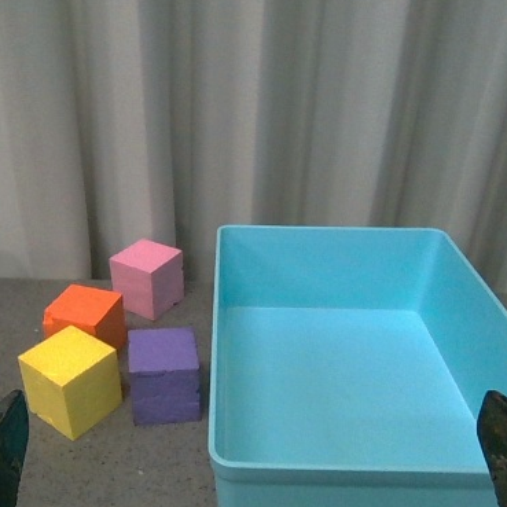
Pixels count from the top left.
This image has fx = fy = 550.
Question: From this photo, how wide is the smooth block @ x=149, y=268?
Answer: 81 mm

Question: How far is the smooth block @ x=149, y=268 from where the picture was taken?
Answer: 590 mm

